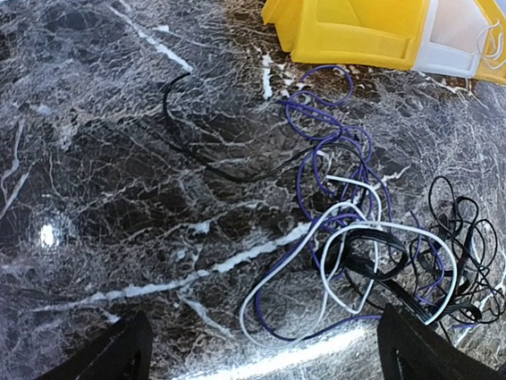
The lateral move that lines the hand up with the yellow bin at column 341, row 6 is 3.0 inches right.
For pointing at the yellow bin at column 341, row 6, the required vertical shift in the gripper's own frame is up.
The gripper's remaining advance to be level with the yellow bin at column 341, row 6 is 9.6 inches.
